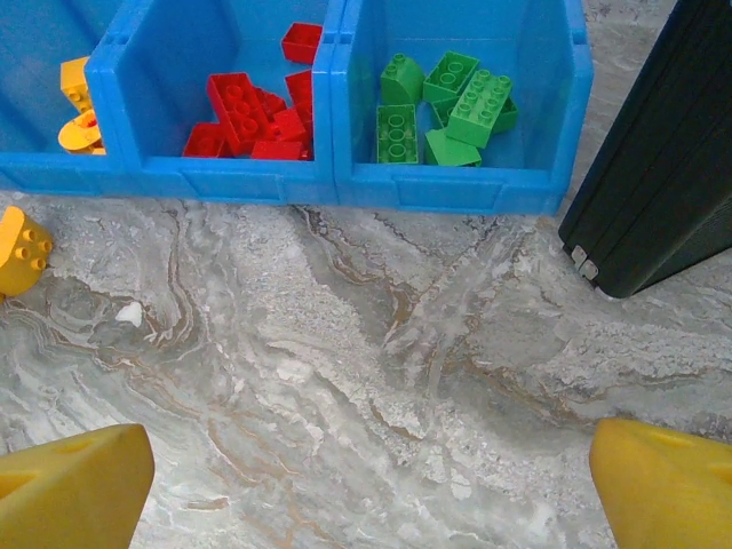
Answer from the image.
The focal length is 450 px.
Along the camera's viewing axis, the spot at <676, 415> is 266 mm out.
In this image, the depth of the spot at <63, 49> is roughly 428 mm.
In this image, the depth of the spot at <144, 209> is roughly 373 mm.
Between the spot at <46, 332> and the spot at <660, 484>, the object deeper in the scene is the spot at <46, 332>.
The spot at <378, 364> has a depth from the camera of 295 mm.
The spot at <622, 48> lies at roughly 423 mm from the camera.
